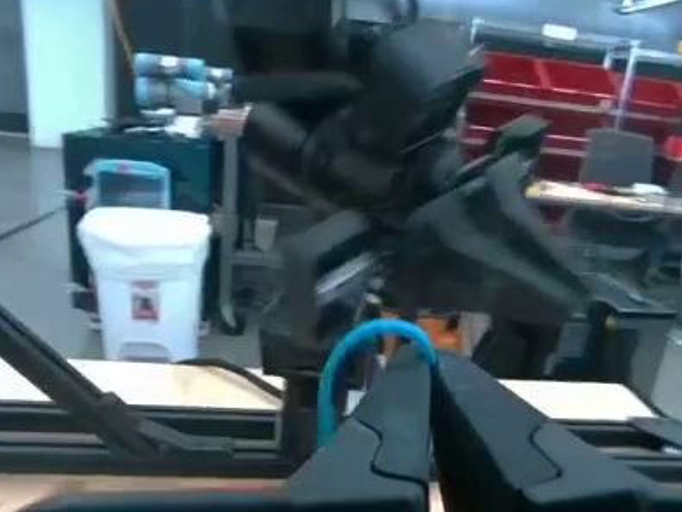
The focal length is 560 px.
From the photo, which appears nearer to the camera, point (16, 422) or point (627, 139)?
point (16, 422)

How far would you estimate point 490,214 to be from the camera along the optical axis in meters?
0.270

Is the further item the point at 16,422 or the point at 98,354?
the point at 98,354

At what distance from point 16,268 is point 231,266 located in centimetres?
125.5

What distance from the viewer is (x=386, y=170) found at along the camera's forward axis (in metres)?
0.267

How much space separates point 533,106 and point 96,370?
3.505 m

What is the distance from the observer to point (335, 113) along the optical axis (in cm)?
28.9

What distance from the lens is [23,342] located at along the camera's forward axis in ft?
1.361

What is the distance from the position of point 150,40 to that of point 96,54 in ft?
3.110

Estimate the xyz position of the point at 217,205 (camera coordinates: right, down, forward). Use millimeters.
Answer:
(-529, -216, 2481)

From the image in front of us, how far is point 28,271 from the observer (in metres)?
2.965

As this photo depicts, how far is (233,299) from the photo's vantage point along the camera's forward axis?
2720mm

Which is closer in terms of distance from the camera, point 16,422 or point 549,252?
point 549,252

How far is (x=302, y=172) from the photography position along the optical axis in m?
0.299

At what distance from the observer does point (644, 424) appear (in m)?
0.544

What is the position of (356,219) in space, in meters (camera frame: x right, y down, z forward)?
(0.007, -0.015, 0.237)

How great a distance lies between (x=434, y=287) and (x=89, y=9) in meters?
4.943
